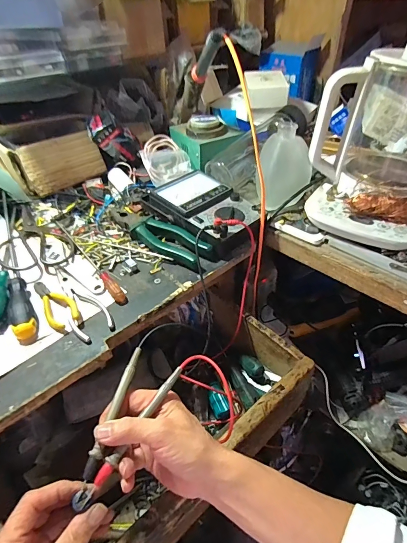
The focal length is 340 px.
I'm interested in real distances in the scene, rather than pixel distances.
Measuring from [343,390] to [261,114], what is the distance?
615 millimetres

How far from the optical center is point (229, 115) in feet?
2.394

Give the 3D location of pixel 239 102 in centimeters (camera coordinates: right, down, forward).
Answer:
(8.5, -40.3, 80.9)

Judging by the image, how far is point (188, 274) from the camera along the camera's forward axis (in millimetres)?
478

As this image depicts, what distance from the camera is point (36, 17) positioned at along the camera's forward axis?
489 millimetres

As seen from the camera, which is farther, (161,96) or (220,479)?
(161,96)

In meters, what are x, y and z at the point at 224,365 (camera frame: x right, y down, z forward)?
(0.034, 0.152, 0.547)

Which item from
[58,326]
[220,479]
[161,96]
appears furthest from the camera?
[161,96]

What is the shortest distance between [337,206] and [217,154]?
25.2 centimetres

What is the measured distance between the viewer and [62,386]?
367 mm

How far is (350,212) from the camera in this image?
486 millimetres

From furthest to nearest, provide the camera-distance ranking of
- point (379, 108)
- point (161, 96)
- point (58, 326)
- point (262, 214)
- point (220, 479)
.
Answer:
point (161, 96) → point (379, 108) → point (262, 214) → point (58, 326) → point (220, 479)

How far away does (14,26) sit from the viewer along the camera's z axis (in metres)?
0.477

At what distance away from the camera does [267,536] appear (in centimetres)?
31.6

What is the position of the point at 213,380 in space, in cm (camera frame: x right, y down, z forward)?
(1.6, 17.1, 53.2)

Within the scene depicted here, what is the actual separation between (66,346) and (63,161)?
371 mm

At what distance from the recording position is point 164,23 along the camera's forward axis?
2.502 feet

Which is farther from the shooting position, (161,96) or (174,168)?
(161,96)

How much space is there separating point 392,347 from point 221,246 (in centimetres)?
51.1

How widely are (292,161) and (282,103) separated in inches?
9.90

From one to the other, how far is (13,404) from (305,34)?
1.030 meters

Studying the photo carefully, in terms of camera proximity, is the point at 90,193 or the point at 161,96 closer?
the point at 90,193

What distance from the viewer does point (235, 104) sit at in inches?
31.90
